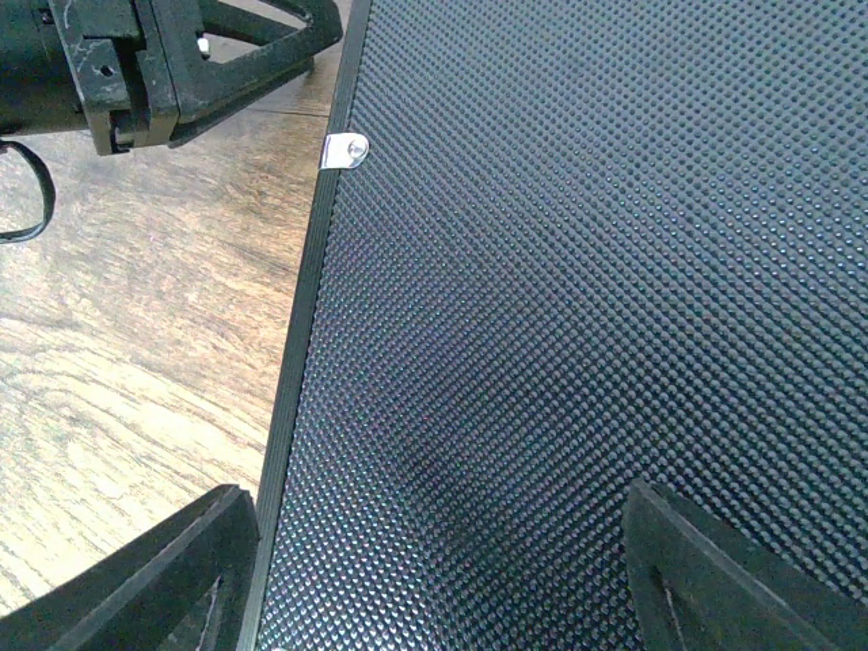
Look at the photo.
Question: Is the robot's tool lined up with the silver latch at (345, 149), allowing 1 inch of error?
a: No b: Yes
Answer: a

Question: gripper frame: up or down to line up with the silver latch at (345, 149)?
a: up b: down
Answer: a

